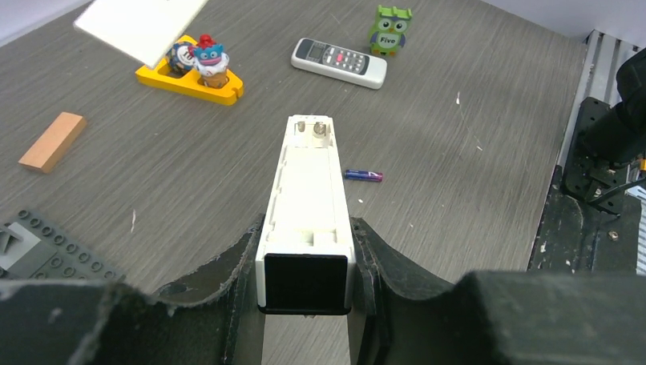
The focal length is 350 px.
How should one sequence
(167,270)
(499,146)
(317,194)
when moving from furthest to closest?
(499,146)
(167,270)
(317,194)

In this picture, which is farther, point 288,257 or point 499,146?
point 499,146

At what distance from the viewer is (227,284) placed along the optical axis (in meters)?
0.074

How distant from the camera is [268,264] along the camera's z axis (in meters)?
0.099

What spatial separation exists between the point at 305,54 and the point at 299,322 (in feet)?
1.159

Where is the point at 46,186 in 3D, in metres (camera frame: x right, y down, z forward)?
(-0.292, 0.005, 0.358)

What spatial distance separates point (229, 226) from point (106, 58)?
31.1 cm

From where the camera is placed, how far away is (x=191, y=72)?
44.4cm

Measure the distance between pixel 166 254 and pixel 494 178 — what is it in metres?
0.388

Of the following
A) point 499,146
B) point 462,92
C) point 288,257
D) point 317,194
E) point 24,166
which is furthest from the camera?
point 462,92

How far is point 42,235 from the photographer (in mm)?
323

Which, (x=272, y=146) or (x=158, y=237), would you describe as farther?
(x=272, y=146)

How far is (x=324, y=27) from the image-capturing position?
1.813 ft

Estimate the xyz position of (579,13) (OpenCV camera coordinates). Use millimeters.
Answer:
(467, -309, 628)

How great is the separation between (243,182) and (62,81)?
0.280 m

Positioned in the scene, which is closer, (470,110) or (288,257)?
(288,257)

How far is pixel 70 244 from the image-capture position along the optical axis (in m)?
0.321

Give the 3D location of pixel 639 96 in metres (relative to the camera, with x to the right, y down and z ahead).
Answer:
(0.342, -0.093, 0.374)

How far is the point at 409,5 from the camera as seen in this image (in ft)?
2.013

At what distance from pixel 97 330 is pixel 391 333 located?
50mm

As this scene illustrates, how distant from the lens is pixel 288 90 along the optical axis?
0.470m

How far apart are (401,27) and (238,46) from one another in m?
0.237

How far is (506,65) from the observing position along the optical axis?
21.91 inches
